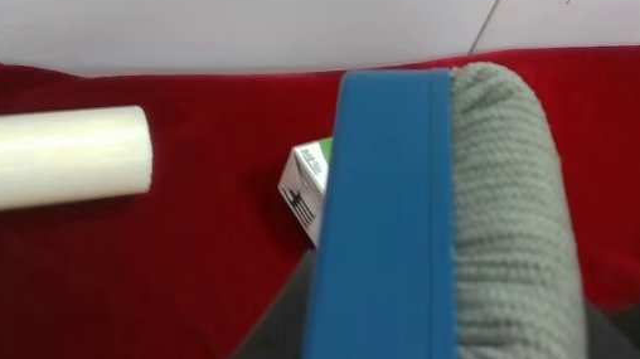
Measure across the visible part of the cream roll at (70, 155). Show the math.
True span ≈ 4.8 cm
Endpoints: (67, 111), (74, 200)
Span in the image = √((74 − 67)² + (200 − 111)²) = 89 px
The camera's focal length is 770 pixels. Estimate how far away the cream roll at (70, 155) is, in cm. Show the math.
Distance = focal length × true span / span in the image = 770 × 4.8 / 89 = 41.5 cm
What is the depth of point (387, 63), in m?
0.64
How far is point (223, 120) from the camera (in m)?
0.51
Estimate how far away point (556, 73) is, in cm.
67.6
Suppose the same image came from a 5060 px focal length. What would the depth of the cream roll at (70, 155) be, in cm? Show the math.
Distance = focal length × true span / span in the image = 5060 × 4.8 / 89 = 272.9 cm
